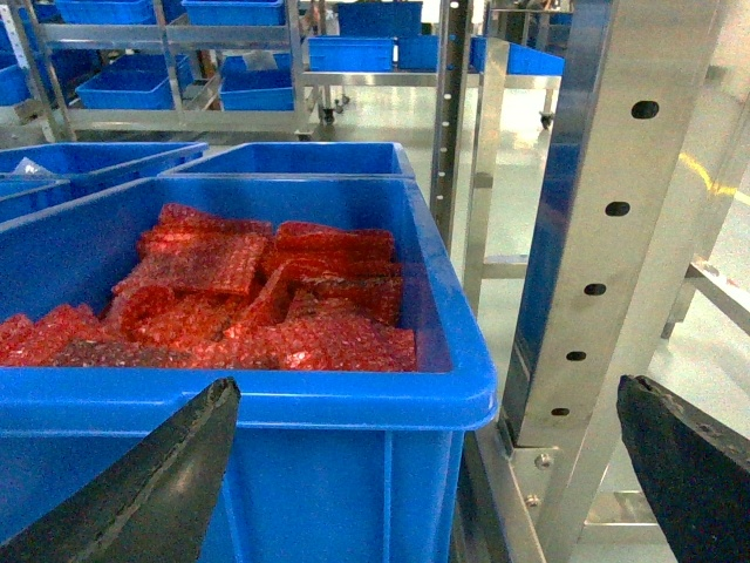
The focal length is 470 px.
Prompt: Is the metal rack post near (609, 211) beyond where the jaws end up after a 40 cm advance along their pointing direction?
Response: nope

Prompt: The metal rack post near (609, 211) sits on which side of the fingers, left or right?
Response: Right!

